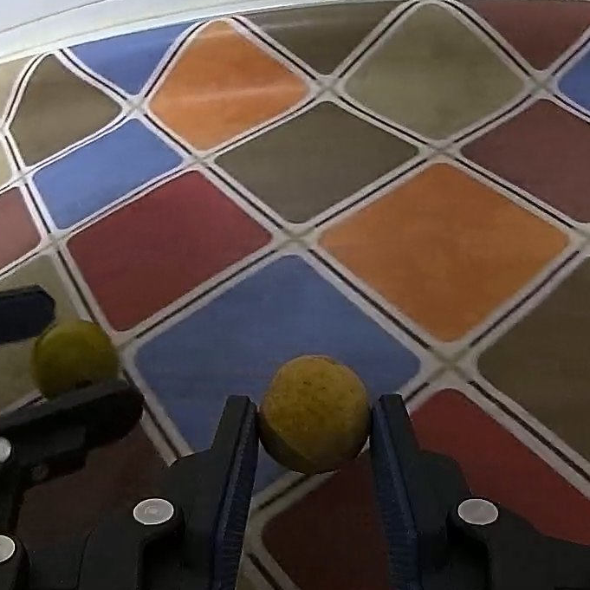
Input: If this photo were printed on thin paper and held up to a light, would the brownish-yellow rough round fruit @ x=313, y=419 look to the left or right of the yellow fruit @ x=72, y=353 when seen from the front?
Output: right
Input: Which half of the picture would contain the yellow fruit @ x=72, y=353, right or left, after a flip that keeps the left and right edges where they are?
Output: left
